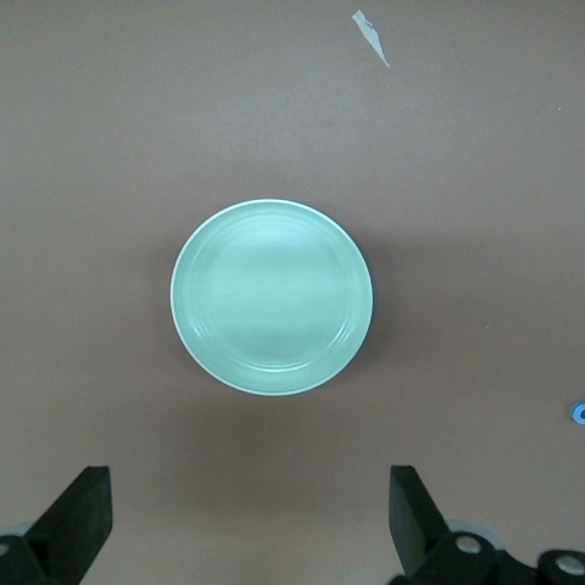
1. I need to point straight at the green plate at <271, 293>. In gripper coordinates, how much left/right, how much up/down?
left by 0.1 centimetres, then up by 3.9 centimetres
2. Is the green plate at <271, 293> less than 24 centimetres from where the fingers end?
no
